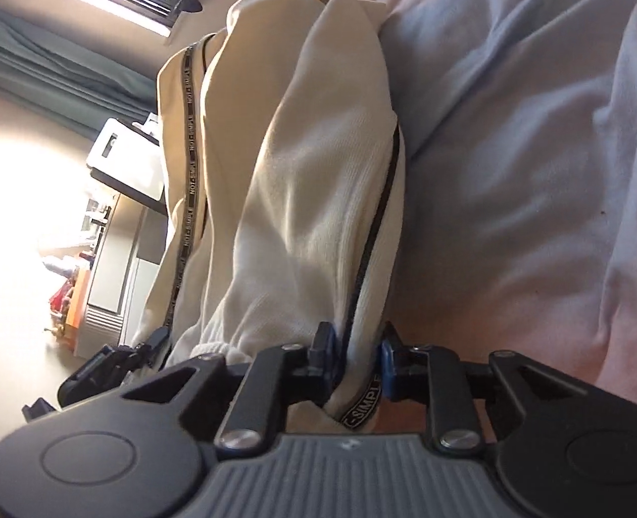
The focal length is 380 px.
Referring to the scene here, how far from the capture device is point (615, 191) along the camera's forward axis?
0.382ft

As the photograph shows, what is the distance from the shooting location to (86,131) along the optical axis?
175.4 cm

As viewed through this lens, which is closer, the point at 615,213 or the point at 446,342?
the point at 615,213

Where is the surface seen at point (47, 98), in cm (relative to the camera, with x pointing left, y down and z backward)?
(151.4, -84.5, -153.0)

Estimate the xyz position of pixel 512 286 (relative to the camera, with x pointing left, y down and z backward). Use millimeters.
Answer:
(-84, 13, -149)

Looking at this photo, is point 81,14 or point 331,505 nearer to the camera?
point 331,505

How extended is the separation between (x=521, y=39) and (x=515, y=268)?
135 mm

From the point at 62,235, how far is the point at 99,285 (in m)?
0.494

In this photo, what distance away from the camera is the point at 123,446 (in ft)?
0.173

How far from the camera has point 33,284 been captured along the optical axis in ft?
4.268

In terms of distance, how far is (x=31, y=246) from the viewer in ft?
4.432

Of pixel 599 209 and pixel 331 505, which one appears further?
pixel 599 209

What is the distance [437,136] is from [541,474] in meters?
0.200

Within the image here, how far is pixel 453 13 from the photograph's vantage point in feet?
0.727

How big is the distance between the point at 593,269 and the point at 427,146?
4.96 inches

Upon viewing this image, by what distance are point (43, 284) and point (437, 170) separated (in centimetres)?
172.0

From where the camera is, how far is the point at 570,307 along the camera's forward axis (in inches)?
4.89

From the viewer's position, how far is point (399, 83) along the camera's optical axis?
25.3 centimetres

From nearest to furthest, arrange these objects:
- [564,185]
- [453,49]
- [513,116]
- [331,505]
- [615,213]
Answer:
[331,505] → [615,213] → [564,185] → [513,116] → [453,49]

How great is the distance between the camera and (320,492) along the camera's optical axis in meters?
0.047

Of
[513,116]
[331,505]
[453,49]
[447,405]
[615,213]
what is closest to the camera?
[331,505]

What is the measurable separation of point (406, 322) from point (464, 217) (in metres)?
0.063

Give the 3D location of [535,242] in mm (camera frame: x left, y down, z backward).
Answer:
(-93, -7, -144)
